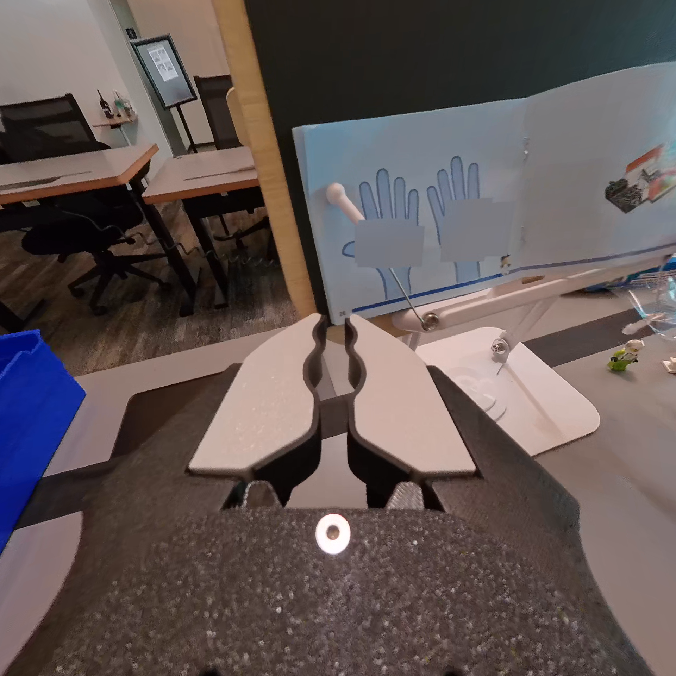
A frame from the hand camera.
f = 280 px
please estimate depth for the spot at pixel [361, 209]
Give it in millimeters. 158 mm
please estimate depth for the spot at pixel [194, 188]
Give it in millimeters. 1194 mm
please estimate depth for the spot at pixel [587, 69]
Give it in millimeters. 163 mm
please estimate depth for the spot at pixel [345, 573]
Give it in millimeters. 44 mm
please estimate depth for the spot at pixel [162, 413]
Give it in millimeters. 347 mm
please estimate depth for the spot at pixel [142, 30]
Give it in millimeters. 4343 mm
